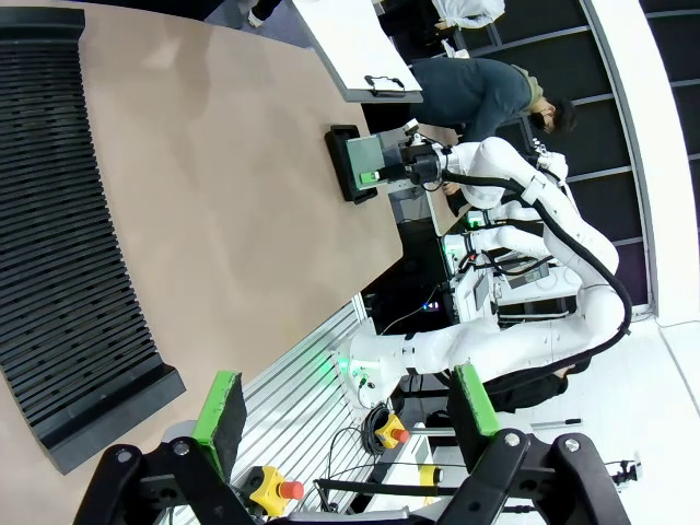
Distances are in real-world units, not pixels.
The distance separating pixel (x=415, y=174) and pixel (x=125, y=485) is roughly 87 cm.
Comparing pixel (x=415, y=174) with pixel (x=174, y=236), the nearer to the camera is pixel (x=174, y=236).
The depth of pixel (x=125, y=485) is 8 cm.
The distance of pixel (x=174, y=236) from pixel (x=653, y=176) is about 467 cm.
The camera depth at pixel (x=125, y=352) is 37 cm.
